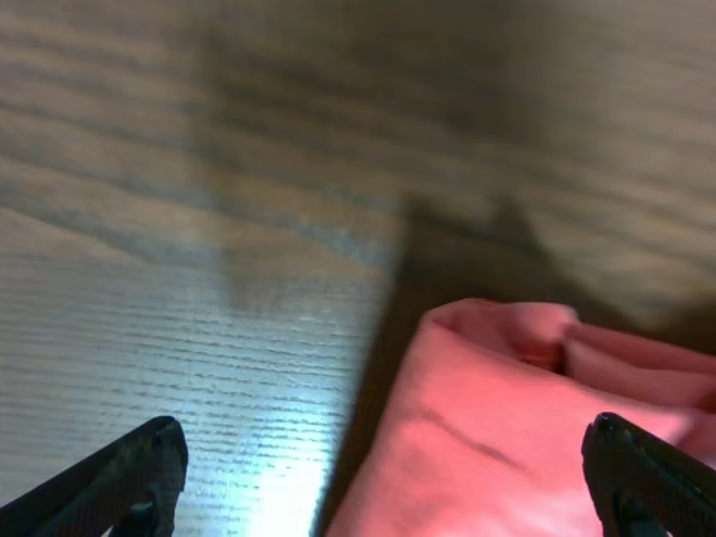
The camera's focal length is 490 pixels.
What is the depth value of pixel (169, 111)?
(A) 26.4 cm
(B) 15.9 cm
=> (B) 15.9 cm
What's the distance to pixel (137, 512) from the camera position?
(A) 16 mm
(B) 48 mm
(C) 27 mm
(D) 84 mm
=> (D) 84 mm
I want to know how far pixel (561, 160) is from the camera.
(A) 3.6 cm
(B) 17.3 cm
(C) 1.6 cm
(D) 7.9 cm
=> (B) 17.3 cm
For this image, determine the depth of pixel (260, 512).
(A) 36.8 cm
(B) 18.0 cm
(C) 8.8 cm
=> (B) 18.0 cm
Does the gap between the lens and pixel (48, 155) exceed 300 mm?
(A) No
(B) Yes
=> (A) No
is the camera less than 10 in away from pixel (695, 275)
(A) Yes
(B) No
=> (A) Yes
